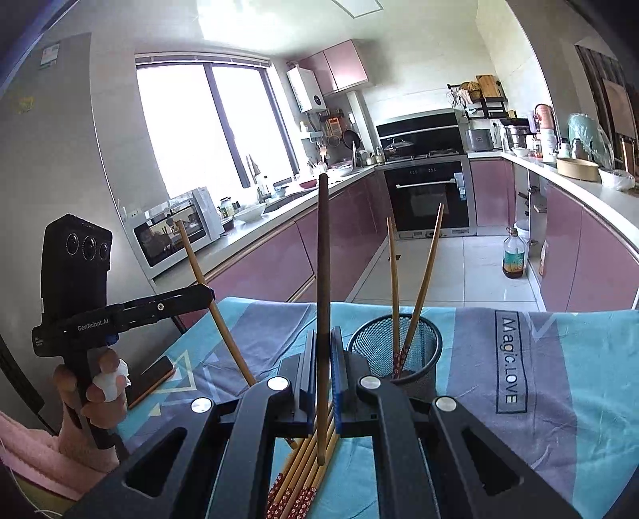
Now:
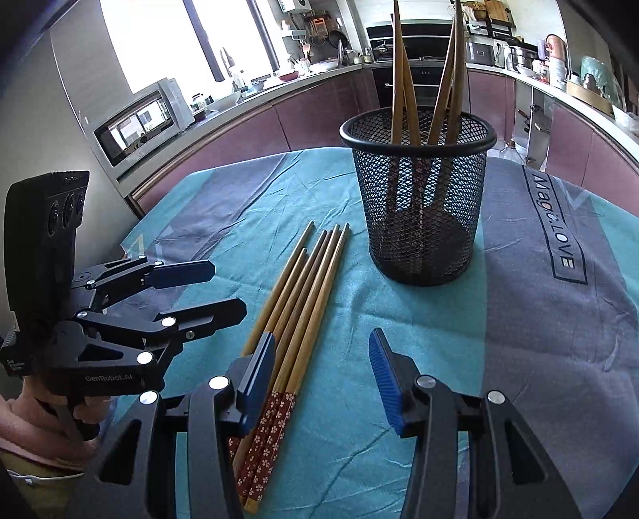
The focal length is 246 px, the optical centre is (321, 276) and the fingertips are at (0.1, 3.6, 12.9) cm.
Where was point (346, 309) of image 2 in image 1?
[349, 442]
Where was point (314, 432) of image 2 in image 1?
[327, 508]
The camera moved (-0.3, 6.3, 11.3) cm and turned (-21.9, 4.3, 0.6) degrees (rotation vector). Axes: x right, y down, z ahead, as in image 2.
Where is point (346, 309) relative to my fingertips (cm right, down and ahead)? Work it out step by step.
Same point in image 1: (349, 442)
Lens distortion: too large to triangulate
Depth ≈ 15.9 cm
Right of the camera = (x − centre x) × depth / focal length = (346 − 321) × 15.9 / 246 = 1.6 cm
Down from the camera = (y − centre y) × depth / focal length = (309 − 276) × 15.9 / 246 = 2.1 cm
Offset = (right, down, depth) − fingertips = (1.6, 2.1, 15.9) − (0.1, 3.6, 12.9) = (1.5, -1.5, 3.0) cm
Between the fingers? no
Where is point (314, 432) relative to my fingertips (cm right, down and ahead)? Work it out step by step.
Same point in image 1: (327, 508)
Lens distortion: too large to triangulate
Depth ≈ 11.3 cm
Right of the camera ≈ -0.4 cm
Down from the camera ≈ 8.4 cm
Offset = (right, down, depth) − fingertips = (-0.4, 8.4, 11.3) − (0.1, 3.6, 12.9) = (-0.5, 4.8, -1.6) cm
Between the fingers? no
